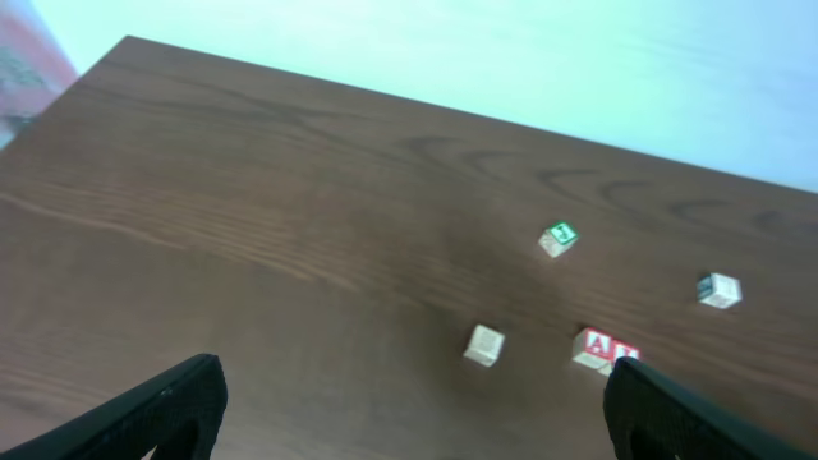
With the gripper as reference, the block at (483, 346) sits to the right.
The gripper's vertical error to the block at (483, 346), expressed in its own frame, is 22.8 centimetres down.
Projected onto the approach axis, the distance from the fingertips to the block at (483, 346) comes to 26.5 centimetres.
